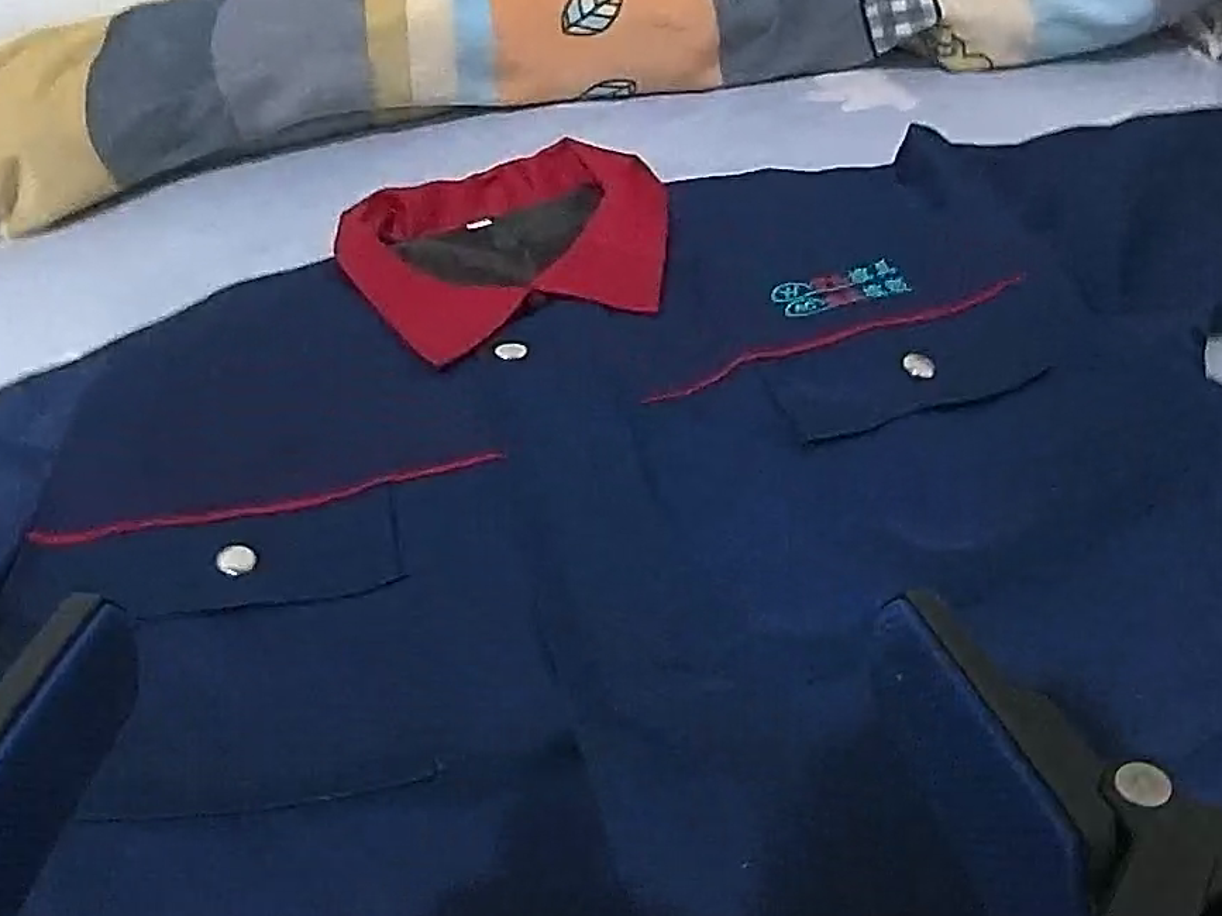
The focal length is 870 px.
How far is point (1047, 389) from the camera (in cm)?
29.2
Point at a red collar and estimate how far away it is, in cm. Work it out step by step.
Pixel: (612, 268)
Endpoints: (356, 289), (667, 211)
Size in pixels = √((667 − 356)² + (289 − 211)²) = 321 px
True size ≈ 16.2 cm
Distance from the camera = focal length × true size ÷ size in pixels = 870 × 16.2 ÷ 321 = 43.9 cm
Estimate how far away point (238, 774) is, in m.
0.227
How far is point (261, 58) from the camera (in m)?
0.581
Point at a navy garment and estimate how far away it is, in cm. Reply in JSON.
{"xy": [510, 878], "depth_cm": 19.3}
